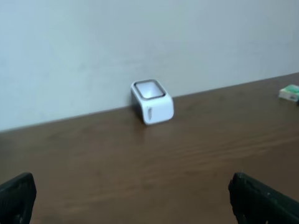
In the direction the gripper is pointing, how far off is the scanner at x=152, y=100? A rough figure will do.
Approximately 41 centimeters
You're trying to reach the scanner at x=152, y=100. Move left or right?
Right
